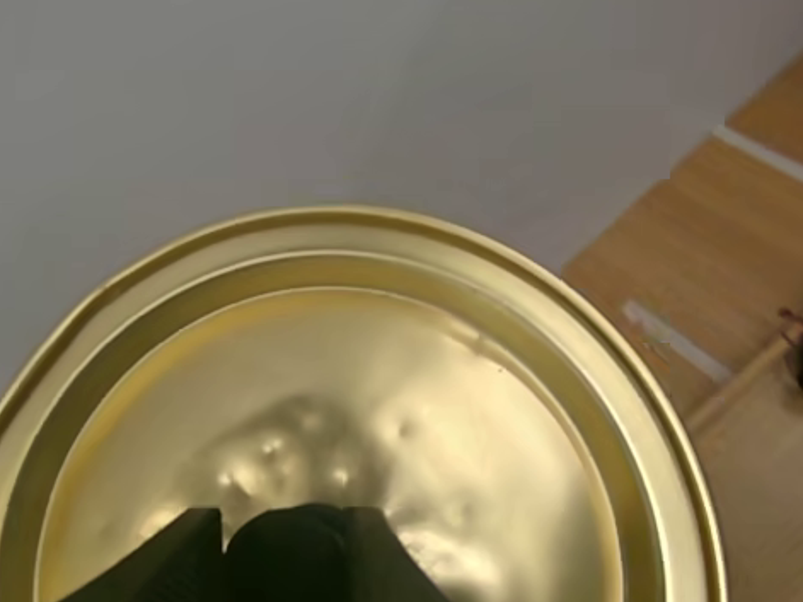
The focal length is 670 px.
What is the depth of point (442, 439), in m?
0.149
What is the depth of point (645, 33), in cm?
38.2
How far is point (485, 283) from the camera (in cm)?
14.8
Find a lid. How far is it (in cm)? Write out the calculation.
Location: (345, 357)
Edges: (0, 404), (713, 522)
Span in pixels = sqrt((713 - 0)^2 + (522 - 404)^2) = 723 px
Physical span: about 15.4 cm
Depth = focal length * physical span / span in pixels = 670 * 15.4 / 723 = 14.3 cm
